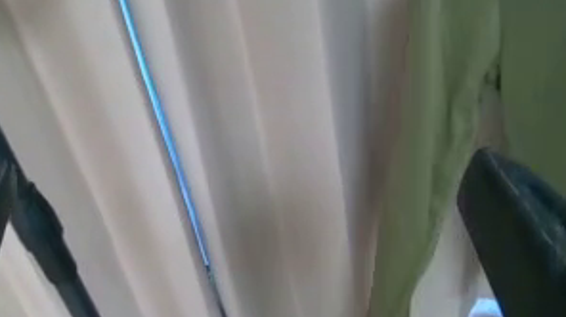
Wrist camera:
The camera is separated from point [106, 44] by 0.534 m.
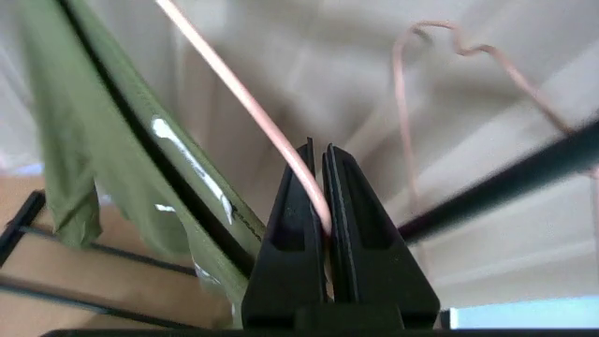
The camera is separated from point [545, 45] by 0.317 m.
